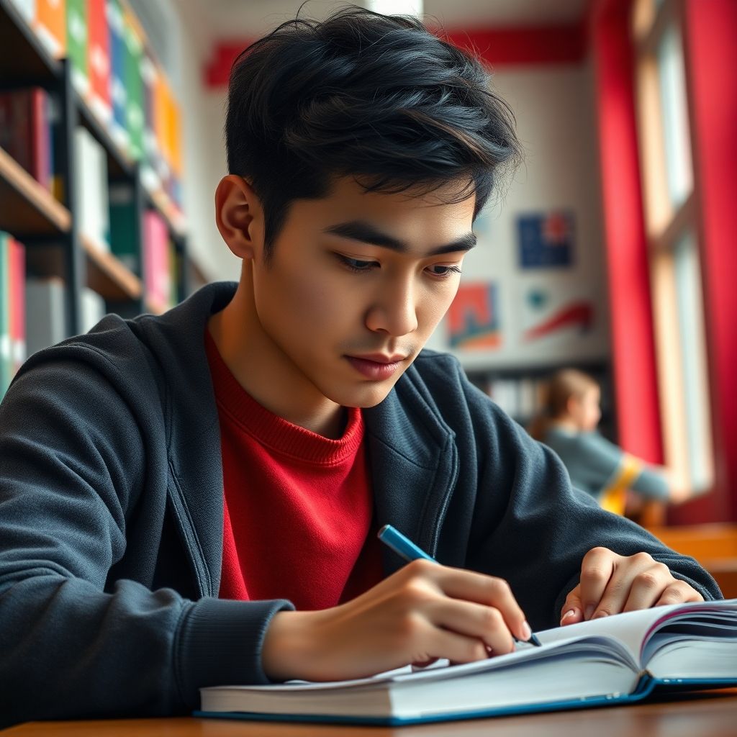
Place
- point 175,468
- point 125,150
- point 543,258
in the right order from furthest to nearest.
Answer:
point 543,258, point 125,150, point 175,468

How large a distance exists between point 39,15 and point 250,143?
5.71ft

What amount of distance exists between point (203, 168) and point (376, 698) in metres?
6.62

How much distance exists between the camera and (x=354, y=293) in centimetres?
107

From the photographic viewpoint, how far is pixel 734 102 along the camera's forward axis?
475 cm

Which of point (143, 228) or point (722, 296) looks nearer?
point (143, 228)

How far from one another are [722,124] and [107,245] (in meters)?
2.73

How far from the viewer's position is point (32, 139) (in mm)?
2443

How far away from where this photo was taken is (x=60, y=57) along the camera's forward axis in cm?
264

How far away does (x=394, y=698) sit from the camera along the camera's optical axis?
670 mm

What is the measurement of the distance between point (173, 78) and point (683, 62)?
275cm

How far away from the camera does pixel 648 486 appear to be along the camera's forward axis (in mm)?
5281

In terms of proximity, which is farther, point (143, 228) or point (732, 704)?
point (143, 228)

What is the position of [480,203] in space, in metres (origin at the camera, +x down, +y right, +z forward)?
(-0.18, 0.12, 1.21)

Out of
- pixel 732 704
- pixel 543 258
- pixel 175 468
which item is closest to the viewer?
pixel 732 704

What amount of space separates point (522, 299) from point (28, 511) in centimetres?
650

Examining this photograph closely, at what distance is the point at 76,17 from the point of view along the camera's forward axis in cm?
303

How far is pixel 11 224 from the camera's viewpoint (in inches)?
97.0

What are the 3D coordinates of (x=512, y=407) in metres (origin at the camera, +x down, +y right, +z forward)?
(0.24, 0.88, 6.95)

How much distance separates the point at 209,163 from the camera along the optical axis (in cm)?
733

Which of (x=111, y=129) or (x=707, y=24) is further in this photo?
(x=707, y=24)

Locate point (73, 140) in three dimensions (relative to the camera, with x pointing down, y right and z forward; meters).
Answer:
(-0.52, -0.67, 2.58)

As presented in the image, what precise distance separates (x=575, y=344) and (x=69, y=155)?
5.07 metres
